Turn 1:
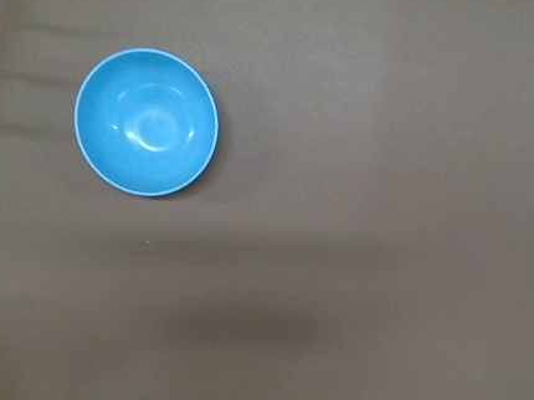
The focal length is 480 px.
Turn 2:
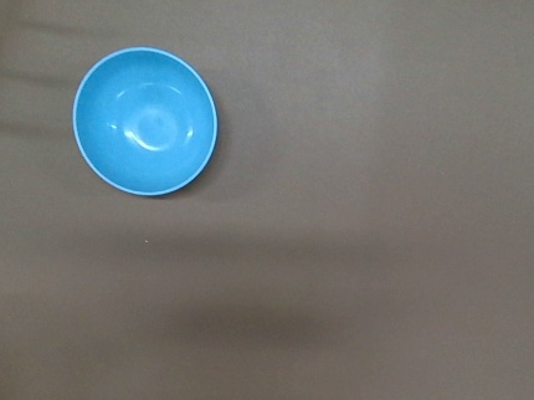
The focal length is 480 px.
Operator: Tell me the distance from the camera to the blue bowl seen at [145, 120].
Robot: 49.2 centimetres
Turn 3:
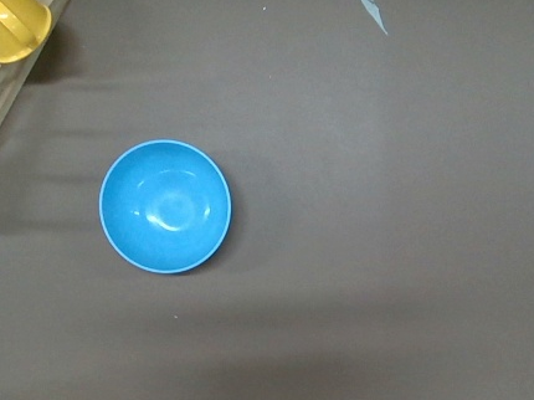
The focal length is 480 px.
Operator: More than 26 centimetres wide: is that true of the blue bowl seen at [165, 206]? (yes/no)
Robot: No
